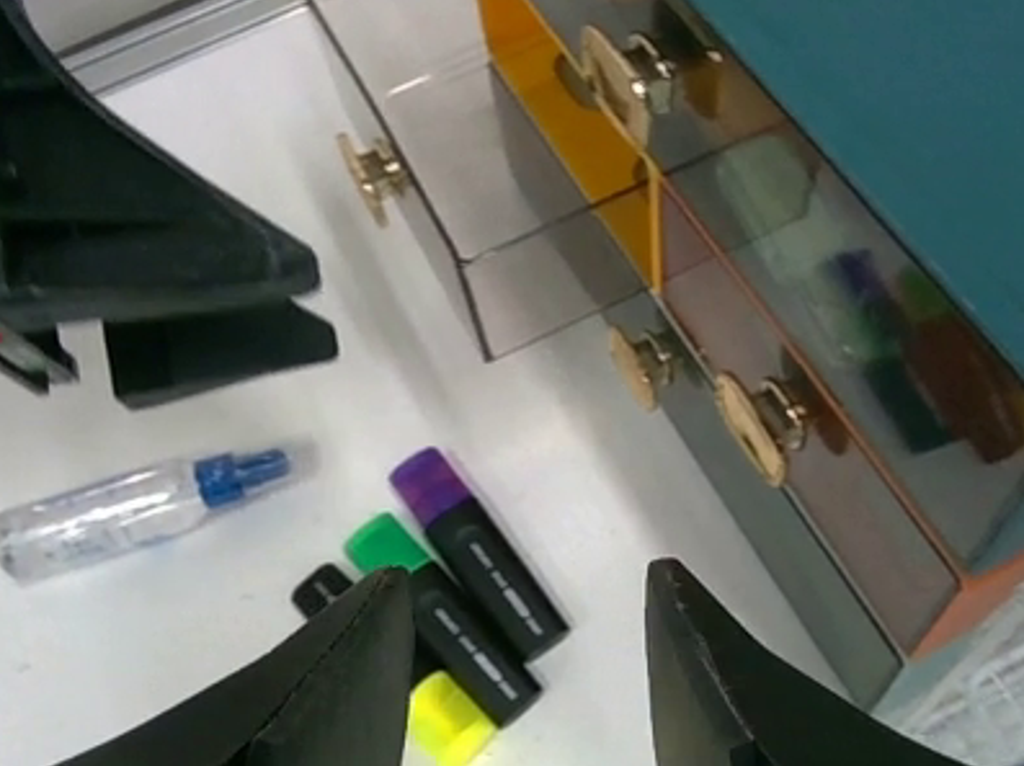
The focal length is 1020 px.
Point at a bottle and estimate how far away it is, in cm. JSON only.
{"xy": [137, 509], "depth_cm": 44.2}
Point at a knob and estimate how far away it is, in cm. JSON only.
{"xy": [372, 168], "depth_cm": 37.3}
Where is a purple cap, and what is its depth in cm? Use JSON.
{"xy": [432, 486], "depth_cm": 43.9}
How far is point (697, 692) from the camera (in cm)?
9.5
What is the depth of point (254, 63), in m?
0.602
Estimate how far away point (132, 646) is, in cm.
43.4
